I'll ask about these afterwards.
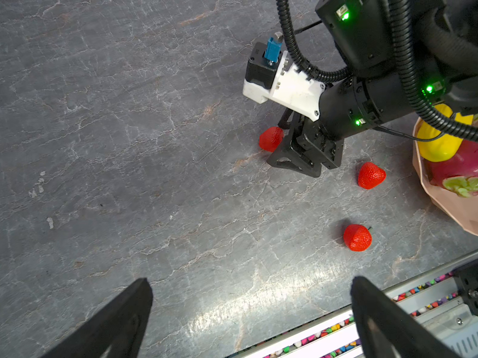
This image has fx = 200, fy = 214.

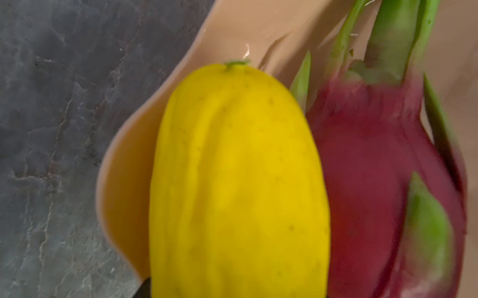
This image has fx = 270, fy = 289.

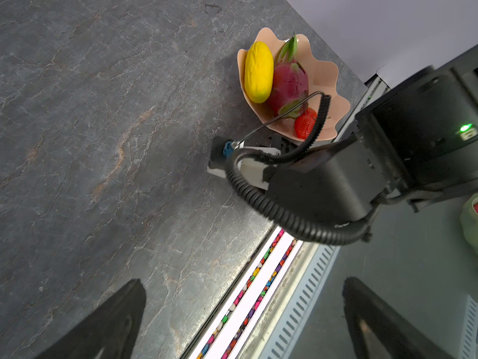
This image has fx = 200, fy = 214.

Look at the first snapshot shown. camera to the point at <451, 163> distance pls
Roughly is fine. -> 301 millimetres
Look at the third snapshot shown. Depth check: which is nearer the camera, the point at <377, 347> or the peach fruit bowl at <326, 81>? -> The point at <377, 347>
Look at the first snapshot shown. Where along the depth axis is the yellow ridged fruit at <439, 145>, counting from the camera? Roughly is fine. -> 275 millimetres
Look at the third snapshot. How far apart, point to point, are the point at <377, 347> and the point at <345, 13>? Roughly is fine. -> 699 millimetres
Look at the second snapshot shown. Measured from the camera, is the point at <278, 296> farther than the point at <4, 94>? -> No
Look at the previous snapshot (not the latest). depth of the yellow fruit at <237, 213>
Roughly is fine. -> 61 millimetres
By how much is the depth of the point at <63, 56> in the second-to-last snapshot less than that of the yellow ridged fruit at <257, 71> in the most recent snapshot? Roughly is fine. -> 220 millimetres
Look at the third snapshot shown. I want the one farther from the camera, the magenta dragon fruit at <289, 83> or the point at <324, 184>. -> The magenta dragon fruit at <289, 83>
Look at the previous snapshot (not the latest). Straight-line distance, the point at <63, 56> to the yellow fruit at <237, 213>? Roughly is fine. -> 116 millimetres
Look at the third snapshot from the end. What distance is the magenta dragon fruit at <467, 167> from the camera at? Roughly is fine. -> 287 millimetres
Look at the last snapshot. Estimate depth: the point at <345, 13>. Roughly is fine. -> 534 millimetres
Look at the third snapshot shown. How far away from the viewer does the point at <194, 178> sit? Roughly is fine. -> 353 millimetres
